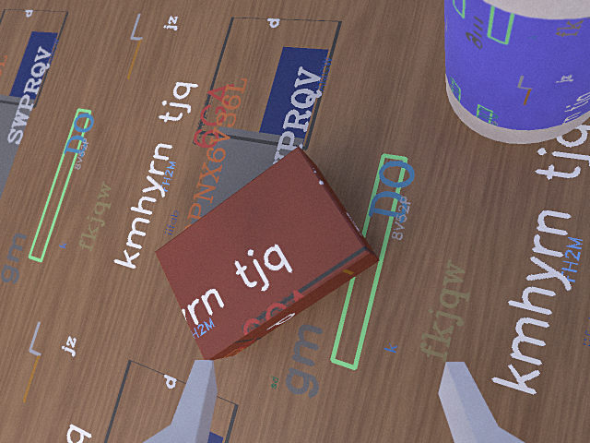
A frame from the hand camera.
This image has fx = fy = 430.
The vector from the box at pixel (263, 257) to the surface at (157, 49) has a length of 0.158 m.
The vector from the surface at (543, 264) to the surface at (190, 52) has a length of 0.211 m.
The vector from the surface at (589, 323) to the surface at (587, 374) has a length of 0.018 m.
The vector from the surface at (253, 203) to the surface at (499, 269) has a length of 0.104 m.
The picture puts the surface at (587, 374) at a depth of 0.158 m.
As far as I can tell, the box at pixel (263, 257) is 0.180 m from the camera.
